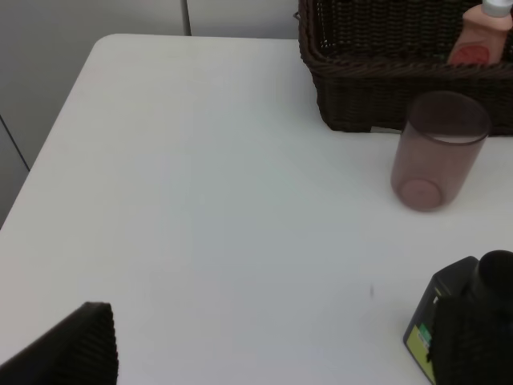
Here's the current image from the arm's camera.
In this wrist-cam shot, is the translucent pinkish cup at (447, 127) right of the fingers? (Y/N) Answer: Y
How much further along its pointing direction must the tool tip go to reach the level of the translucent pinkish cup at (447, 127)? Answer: 29.0 centimetres
